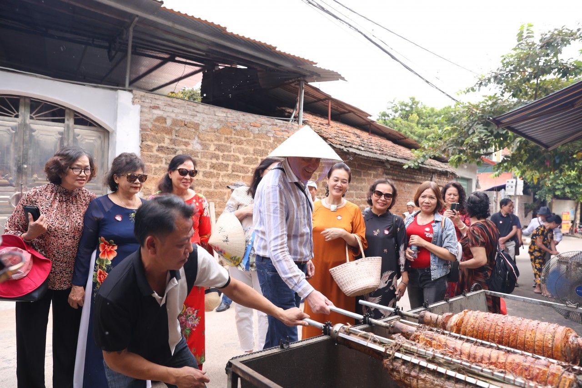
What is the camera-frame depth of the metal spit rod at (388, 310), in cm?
234.0
